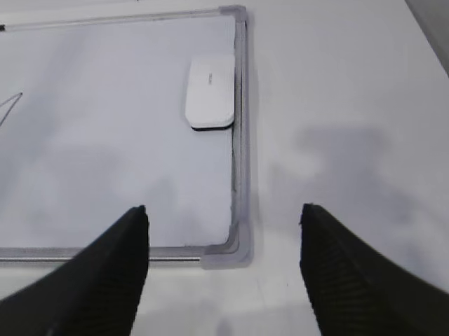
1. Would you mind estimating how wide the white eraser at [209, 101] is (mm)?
It's about 61mm across.
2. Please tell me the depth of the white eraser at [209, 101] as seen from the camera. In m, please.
I'd say 0.430m.
